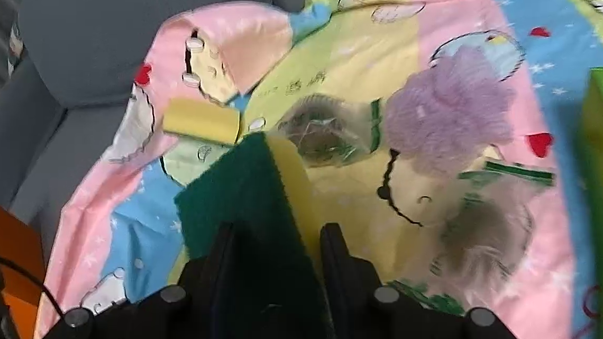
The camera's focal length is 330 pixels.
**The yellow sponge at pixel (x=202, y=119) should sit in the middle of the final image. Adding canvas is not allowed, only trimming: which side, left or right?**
right

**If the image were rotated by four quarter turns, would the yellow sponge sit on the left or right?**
left

